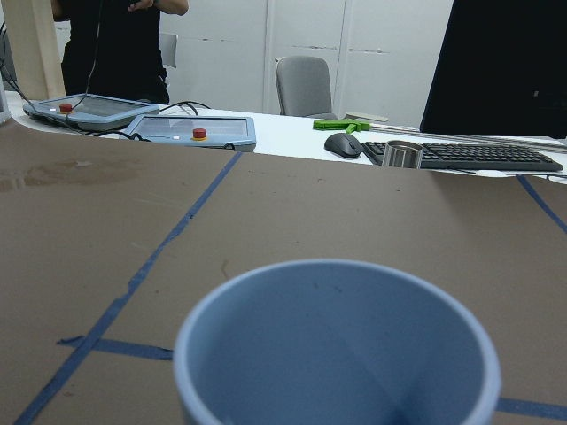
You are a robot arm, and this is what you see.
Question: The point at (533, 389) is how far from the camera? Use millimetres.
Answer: 247 millimetres

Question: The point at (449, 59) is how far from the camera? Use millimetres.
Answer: 597 millimetres

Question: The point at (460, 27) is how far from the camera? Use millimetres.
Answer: 576 millimetres

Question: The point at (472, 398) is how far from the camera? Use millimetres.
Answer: 110 millimetres

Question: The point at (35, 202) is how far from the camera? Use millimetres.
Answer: 427 millimetres

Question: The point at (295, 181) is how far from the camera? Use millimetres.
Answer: 525 millimetres

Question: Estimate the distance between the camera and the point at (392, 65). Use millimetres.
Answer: 2345 millimetres

